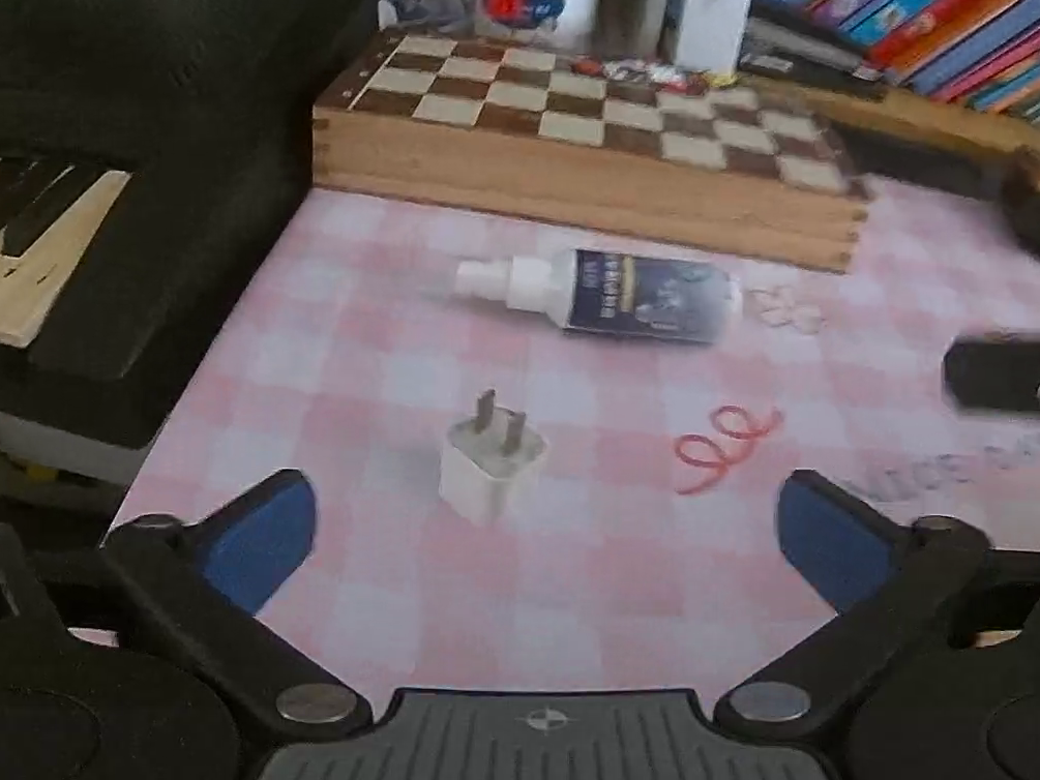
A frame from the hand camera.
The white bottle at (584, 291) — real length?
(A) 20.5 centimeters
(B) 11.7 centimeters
(B)
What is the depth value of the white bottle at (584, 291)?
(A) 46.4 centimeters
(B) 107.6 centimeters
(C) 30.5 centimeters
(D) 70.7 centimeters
(C)
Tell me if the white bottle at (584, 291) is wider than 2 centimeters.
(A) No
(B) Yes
(B)
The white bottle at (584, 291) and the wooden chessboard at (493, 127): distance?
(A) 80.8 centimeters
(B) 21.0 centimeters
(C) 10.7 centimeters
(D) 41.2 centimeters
(C)
